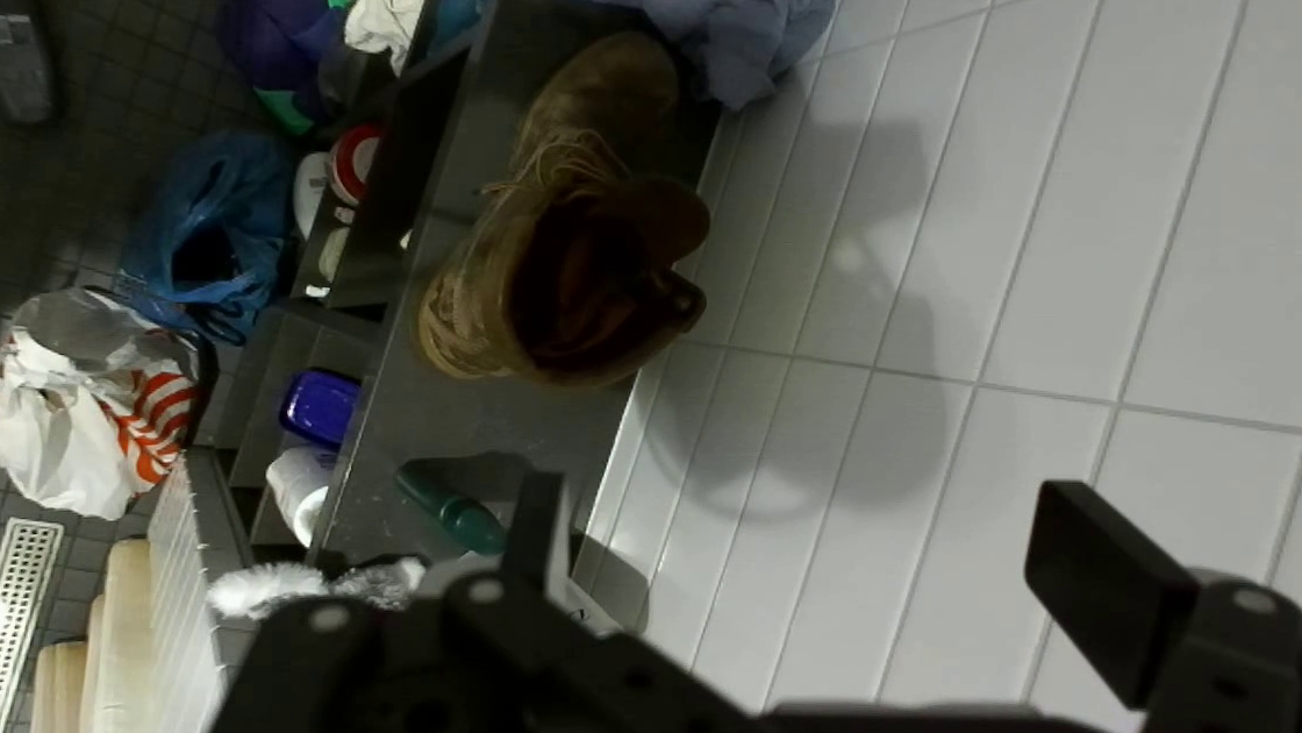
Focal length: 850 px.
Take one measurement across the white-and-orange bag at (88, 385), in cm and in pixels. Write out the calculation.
Actual size ≈ 29.2 cm
Opposite edges: (28, 497), (130, 310)
Size in pixels = √((130 - 28)² + (497 - 310)²) = 213 px
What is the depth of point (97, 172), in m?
1.266
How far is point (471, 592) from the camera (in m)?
0.112
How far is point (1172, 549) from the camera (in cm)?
34.3
